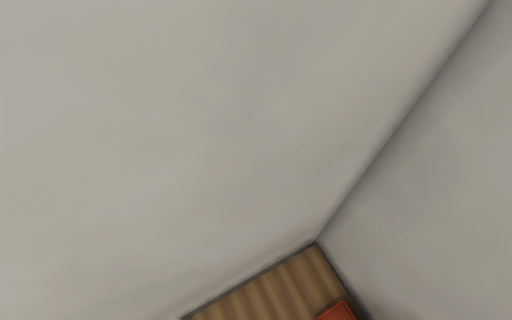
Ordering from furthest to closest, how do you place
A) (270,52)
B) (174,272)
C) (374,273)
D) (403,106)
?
(374,273) → (174,272) → (403,106) → (270,52)

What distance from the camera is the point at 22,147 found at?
132 mm

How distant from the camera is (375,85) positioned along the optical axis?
0.262 meters

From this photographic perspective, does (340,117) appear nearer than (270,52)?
No

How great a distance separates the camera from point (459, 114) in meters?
0.309

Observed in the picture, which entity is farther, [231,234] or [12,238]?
[231,234]

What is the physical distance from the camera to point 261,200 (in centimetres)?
36.0

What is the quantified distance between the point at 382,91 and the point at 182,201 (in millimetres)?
205

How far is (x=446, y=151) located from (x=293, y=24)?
0.919 ft

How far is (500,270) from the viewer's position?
348 mm

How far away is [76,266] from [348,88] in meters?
0.267

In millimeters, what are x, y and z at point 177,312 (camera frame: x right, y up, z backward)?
(-190, -370, -735)

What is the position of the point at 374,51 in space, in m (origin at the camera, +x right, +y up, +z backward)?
(0.084, 0.077, -0.215)

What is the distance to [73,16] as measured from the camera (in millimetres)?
101

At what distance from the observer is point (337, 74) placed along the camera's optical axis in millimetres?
215

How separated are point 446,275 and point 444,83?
290 mm

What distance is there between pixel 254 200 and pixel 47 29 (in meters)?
0.271

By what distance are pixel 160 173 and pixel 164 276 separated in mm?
267

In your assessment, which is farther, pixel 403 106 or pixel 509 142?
pixel 403 106

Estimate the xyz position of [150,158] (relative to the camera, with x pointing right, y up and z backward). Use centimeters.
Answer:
(-6.4, 0.1, -18.5)

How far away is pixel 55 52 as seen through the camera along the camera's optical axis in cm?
10.7

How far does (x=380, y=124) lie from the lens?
35.5 centimetres

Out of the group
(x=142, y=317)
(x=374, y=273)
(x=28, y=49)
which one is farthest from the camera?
(x=374, y=273)
